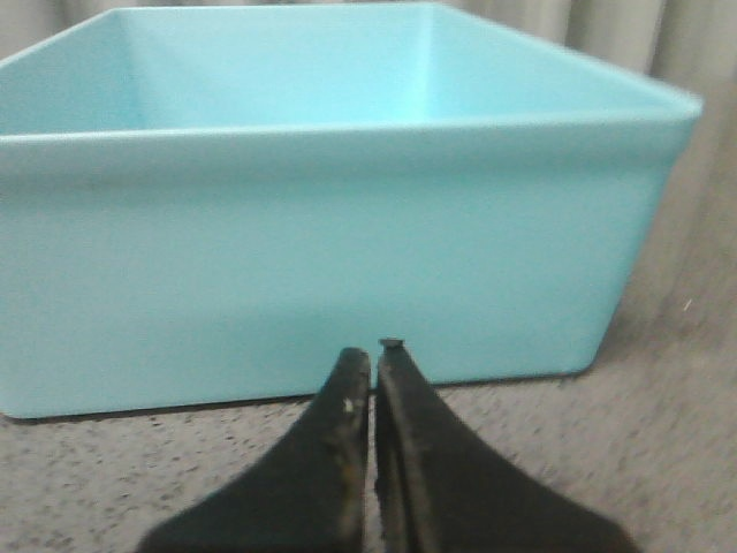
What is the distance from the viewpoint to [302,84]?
438 mm

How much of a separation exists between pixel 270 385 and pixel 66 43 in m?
0.223

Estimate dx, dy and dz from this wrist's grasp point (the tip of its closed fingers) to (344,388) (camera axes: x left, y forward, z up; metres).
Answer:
(0.004, -0.024, 0.011)

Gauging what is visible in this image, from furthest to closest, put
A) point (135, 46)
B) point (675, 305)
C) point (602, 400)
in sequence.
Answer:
point (135, 46)
point (675, 305)
point (602, 400)

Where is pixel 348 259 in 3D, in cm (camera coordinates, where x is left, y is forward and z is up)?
(0.7, 17.9, -0.2)

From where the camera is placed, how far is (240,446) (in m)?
0.192

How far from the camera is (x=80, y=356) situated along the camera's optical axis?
18.3 centimetres

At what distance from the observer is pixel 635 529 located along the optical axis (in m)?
0.172

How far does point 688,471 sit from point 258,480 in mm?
180

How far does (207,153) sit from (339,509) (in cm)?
11.7

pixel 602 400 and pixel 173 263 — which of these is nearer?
pixel 173 263

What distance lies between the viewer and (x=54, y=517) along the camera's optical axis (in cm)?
16.6

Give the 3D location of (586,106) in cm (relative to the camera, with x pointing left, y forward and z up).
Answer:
(-9.0, 23.6, 6.1)

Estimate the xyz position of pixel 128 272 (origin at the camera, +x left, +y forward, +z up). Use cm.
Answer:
(7.1, 16.9, -0.6)

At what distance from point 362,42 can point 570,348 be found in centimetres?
30.1

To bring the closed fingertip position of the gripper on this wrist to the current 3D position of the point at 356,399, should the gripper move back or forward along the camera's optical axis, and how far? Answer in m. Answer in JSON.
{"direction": "back", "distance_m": 0.027}

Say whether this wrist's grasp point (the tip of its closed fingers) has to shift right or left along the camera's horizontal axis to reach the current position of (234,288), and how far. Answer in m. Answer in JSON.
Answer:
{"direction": "left", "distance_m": 0.042}

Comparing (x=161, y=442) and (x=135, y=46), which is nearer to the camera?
(x=161, y=442)

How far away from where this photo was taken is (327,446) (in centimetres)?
7.4

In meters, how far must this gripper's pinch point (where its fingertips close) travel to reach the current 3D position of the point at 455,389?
0.111

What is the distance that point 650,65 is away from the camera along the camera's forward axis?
68.6 cm

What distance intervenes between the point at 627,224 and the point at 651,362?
0.263ft

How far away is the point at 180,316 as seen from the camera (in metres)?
0.180

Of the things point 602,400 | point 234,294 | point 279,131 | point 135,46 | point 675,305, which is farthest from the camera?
point 135,46

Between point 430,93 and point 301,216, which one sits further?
point 430,93

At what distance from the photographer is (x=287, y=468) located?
0.224 feet

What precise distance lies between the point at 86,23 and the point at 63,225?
0.775 ft
